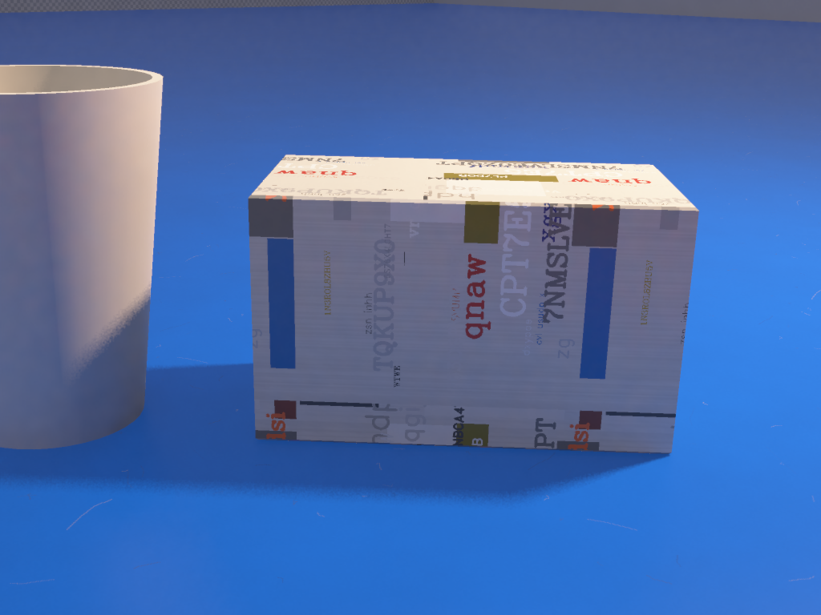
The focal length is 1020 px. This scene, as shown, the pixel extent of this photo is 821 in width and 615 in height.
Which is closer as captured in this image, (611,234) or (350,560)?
(350,560)

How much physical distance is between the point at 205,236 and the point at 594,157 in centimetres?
36.3

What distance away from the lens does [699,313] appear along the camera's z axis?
434 mm

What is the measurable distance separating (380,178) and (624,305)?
84mm

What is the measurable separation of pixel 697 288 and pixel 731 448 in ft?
0.552

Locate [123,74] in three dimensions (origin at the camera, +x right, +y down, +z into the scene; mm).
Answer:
(-91, -74, 322)

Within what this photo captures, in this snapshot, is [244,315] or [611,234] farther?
[244,315]

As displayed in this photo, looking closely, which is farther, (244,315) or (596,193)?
(244,315)

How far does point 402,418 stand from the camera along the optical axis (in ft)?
1.004

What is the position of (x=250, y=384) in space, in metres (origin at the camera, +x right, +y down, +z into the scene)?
(-0.055, 0.027, 0.351)

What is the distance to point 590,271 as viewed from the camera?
0.289 metres

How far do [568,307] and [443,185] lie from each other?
5.2 centimetres

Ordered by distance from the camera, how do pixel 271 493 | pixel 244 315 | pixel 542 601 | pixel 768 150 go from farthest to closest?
pixel 768 150 → pixel 244 315 → pixel 271 493 → pixel 542 601

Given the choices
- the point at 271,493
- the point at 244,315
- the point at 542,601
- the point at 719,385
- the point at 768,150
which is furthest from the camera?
the point at 768,150

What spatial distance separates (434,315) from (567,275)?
40 millimetres

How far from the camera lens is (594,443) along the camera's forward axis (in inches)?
12.05

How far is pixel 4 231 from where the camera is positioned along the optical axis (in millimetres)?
273

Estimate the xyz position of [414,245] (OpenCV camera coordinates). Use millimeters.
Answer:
(1, -18, 289)

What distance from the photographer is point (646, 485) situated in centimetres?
28.8

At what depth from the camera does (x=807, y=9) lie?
3056 millimetres

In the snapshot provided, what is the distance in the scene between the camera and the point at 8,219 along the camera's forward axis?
0.271 meters

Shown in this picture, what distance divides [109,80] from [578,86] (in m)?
0.998

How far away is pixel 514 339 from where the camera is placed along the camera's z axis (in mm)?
297
